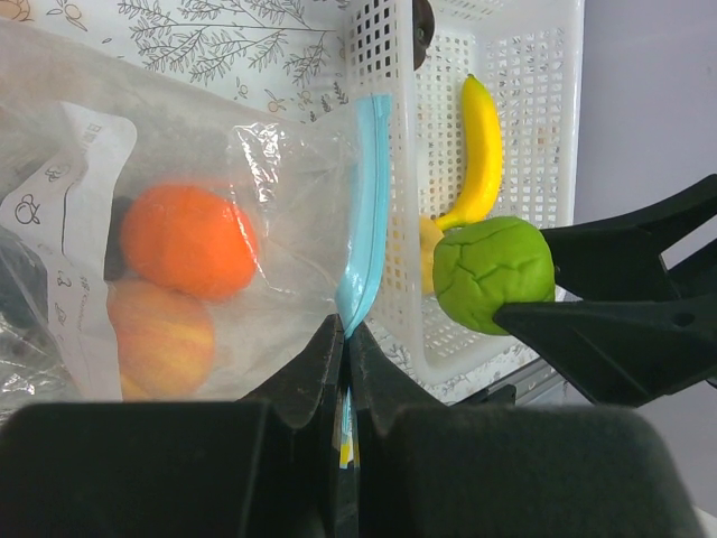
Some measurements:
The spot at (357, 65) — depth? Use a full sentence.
From where the picture was taken, the spot at (357, 65) is about 353 millimetres away.
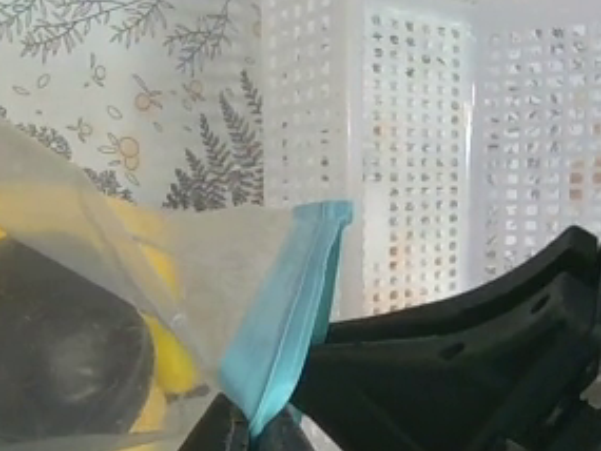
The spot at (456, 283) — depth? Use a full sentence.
From where the picture was taken, the spot at (456, 283) is about 591 millimetres away.
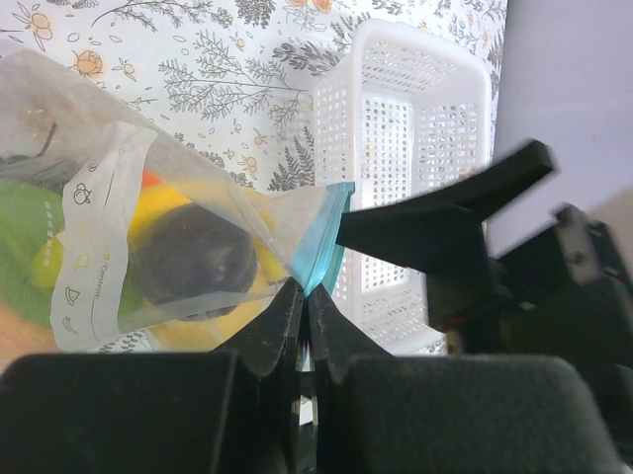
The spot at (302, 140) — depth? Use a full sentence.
From where the picture was taken, the spot at (302, 140) is about 448 millimetres away.
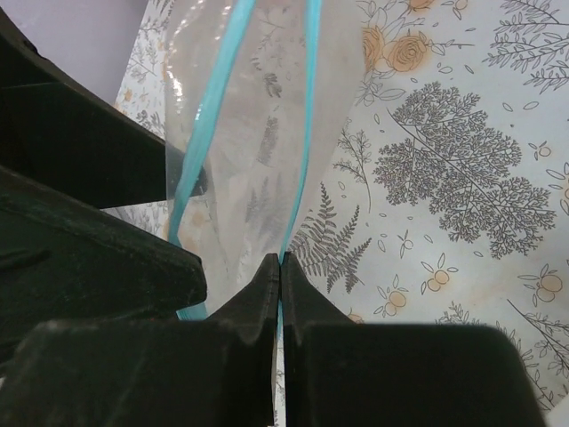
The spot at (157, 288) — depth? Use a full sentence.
From where the picture was taken, the spot at (157, 288) is about 84 millimetres away.
